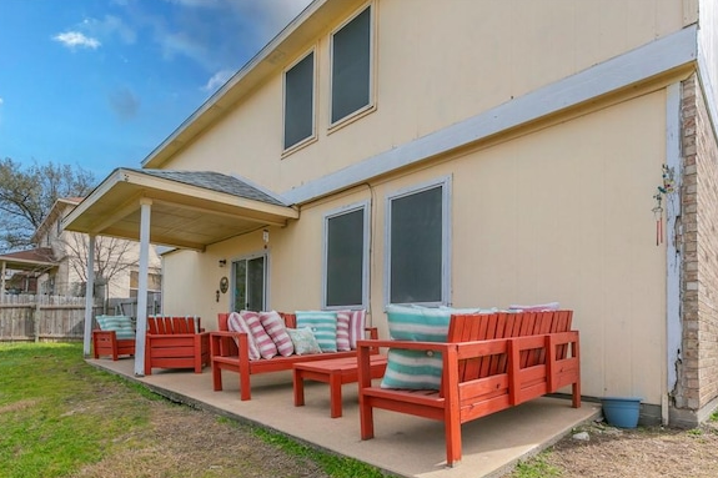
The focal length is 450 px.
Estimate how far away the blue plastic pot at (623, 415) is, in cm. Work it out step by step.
Endpoints: (601, 409), (640, 409)
Physical size ~ 32.6 cm
Size in pixels = 640 - 601 = 39 px
Depth = focal length * physical size / size in pixels = 450 * 32.6 / 39 = 376.2 cm
